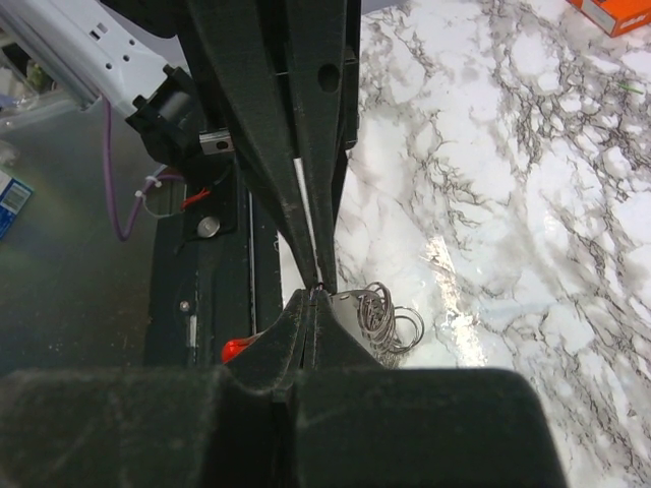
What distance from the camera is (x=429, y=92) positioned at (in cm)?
51.5

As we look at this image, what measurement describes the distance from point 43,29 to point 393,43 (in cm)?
42.8

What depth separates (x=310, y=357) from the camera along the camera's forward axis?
0.086 m

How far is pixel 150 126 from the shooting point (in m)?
0.407

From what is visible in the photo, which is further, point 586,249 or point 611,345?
point 586,249

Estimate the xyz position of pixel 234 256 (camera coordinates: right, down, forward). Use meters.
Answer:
(-0.110, 0.012, 0.469)

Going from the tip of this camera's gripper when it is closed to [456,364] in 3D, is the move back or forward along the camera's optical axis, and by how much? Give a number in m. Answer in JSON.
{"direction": "forward", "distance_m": 0.204}

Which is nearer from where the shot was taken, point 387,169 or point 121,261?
point 387,169

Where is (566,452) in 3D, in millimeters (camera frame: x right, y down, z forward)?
(183, 159, 303)

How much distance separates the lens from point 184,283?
1.528 ft

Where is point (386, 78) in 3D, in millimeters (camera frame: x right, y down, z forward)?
(80, -230, 547)

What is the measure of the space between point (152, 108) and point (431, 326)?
0.348m

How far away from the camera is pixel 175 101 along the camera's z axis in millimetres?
411

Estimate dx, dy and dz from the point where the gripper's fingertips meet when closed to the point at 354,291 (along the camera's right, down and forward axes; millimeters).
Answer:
(32, 25, 247)

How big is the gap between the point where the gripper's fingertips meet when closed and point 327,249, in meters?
0.020

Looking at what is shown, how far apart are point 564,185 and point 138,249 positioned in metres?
0.501

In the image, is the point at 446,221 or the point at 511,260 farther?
the point at 446,221

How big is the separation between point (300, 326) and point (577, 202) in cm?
39.1

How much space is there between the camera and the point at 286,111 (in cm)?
14.3

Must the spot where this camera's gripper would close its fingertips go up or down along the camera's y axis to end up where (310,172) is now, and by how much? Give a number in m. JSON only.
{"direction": "up", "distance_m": 0.047}

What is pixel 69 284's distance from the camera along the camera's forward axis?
0.513 metres

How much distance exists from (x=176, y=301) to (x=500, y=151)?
0.405 meters

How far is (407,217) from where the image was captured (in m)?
0.436

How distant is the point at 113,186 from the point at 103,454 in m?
0.631

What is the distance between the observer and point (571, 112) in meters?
0.447

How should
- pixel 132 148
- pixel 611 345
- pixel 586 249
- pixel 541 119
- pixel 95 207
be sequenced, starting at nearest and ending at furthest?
1. pixel 611 345
2. pixel 586 249
3. pixel 541 119
4. pixel 95 207
5. pixel 132 148

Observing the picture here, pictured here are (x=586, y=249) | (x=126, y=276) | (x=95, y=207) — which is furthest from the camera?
(x=95, y=207)
